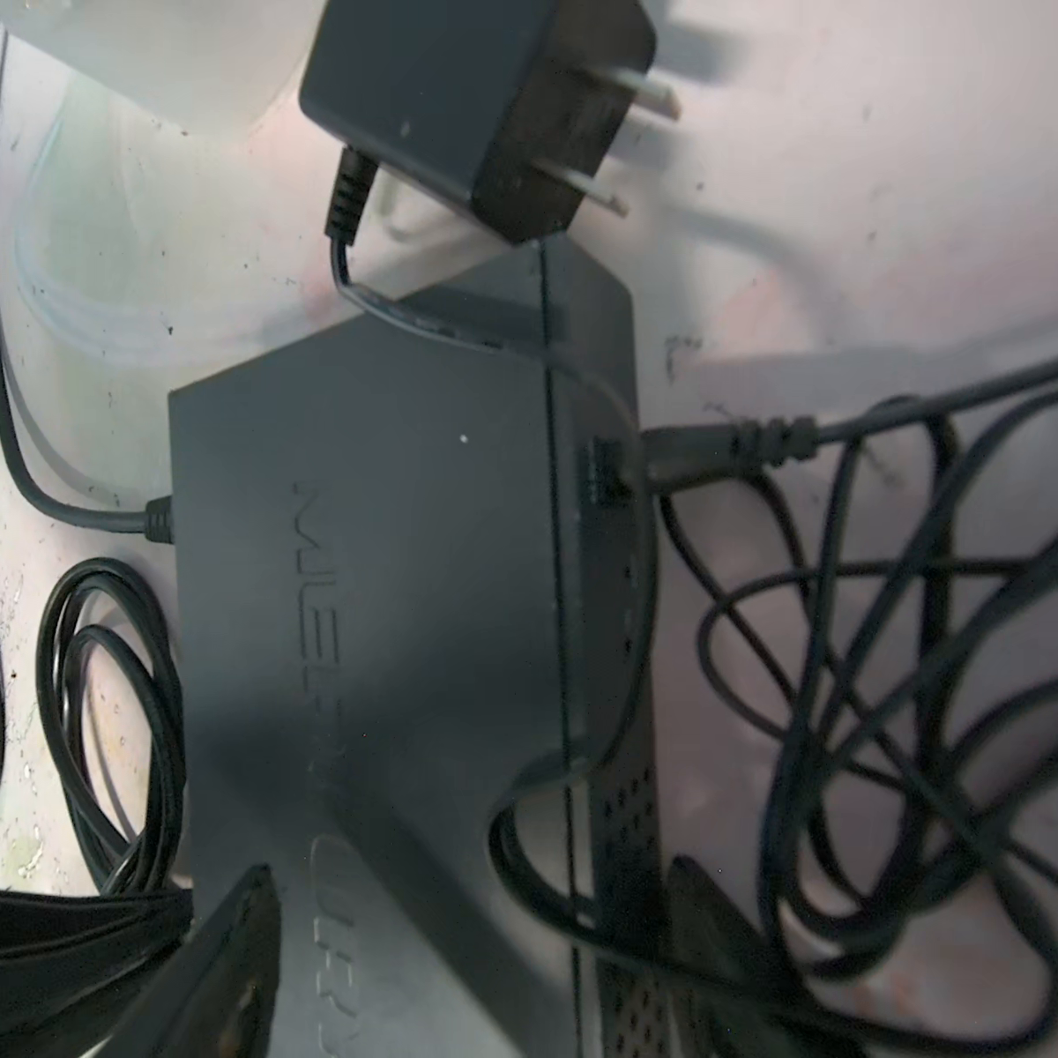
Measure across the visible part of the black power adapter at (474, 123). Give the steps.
Physical size ≈ 5.0 cm
Opposite edges: (314, 123), (622, 123)
Size in the image = 622 - 314 = 308 px
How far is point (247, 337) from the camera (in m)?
0.161
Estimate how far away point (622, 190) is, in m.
0.097
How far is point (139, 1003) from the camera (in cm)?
6.8
